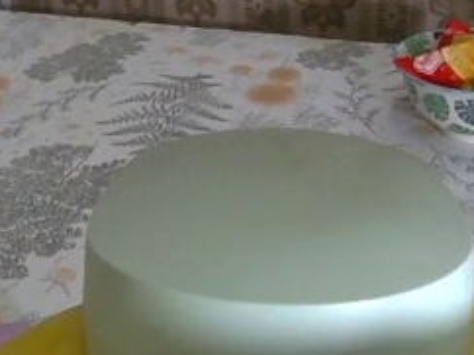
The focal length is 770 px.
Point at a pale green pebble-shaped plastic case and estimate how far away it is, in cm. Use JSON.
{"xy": [281, 289], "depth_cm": 6.2}
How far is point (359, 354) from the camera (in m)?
0.061
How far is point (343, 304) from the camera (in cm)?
6.0
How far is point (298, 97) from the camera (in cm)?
61.9
